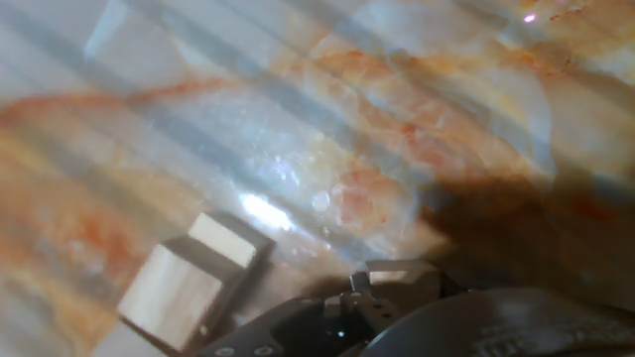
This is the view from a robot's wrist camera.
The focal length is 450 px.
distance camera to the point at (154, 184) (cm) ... 22.6
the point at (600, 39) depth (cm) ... 21.9
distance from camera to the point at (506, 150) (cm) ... 21.9
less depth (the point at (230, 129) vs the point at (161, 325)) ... point at (161, 325)
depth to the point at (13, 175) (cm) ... 23.0
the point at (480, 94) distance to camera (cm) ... 22.0
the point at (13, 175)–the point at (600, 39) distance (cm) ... 30.1
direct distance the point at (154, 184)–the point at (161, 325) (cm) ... 8.4
